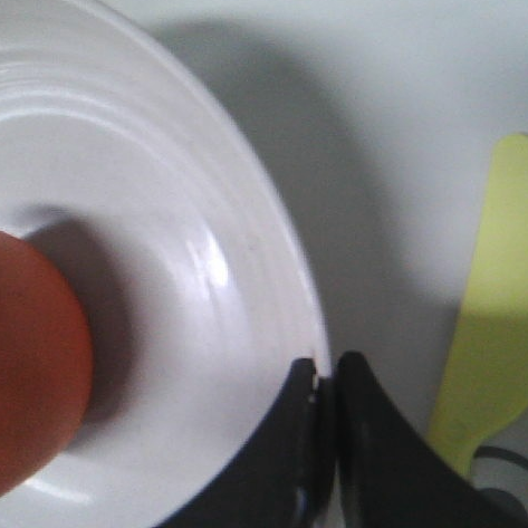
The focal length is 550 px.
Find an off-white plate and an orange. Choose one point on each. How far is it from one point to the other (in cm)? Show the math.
Off-white plate: at (108, 160), depth ≈ 15.1 cm
Orange: at (31, 352), depth ≈ 13.0 cm
Difference across the image ≈ 4.9 cm
Depth difference = 15.1 − 13.0 = 2.1 cm
Total distance = √(difference across the image² + depth difference²) = √(4.9² + 2.1²) = 5.3 cm
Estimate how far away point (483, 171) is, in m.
0.15
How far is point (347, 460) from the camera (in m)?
0.09
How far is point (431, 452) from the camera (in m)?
0.08
